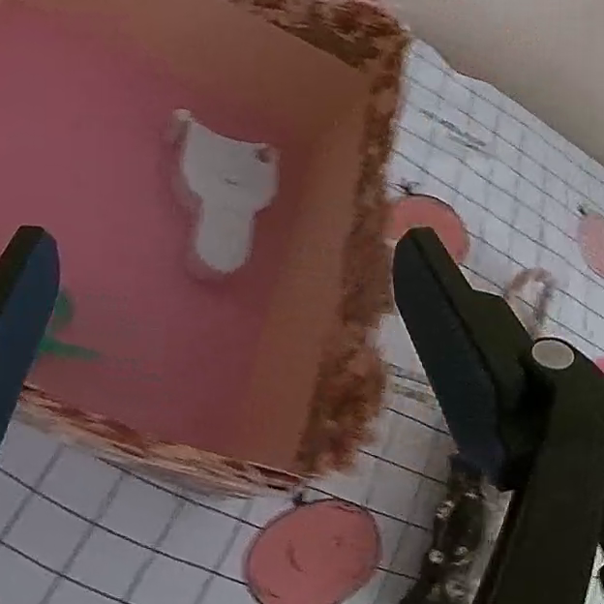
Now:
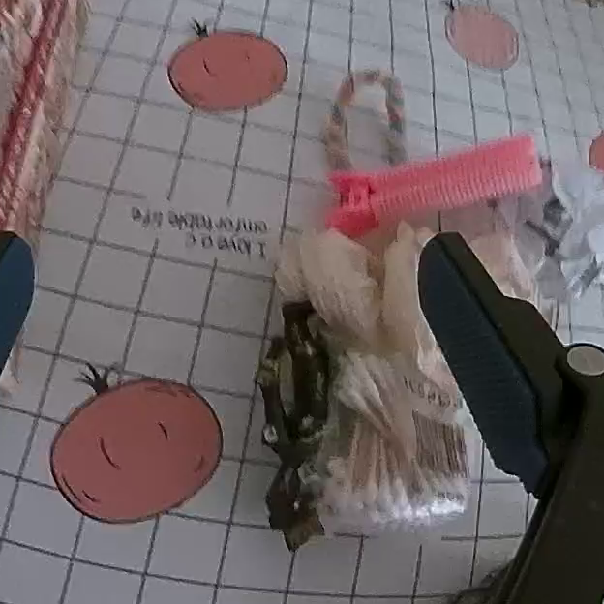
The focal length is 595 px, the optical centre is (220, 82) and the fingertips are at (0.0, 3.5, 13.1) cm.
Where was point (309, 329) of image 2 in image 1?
[479, 480]
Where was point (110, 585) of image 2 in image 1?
out of view
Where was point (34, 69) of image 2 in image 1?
[367, 240]
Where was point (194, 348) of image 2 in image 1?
[372, 477]
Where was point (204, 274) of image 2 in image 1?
[390, 416]
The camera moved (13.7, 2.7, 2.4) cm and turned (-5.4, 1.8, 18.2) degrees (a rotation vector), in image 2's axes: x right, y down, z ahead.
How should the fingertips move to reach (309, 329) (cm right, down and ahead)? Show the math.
Same point in image 1: (479, 480)
Lens distortion: too large to triangulate
Estimated depth ≈ 23.2 cm
Right of the camera ≈ 3.7 cm
Down from the camera ≈ 10.3 cm
Offset = (right, down, depth) − fingertips = (3.7, 10.3, 23.2) − (0.0, 3.5, 13.1) = (3.7, 6.8, 10.1) cm
Is that point where the fingertips would close? no
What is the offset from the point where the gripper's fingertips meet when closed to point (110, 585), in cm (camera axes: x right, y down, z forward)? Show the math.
Same point in image 1: out of view, so can't triangulate
Estimated depth ≈ 16.8 cm
Right of the camera ≈ -4.3 cm
Down from the camera ≈ 19.7 cm
Offset = (right, down, depth) − fingertips = (-4.3, 19.7, 16.8) − (0.0, 3.5, 13.1) = (-4.3, 16.2, 3.7) cm
Is that point where the fingertips would close? no
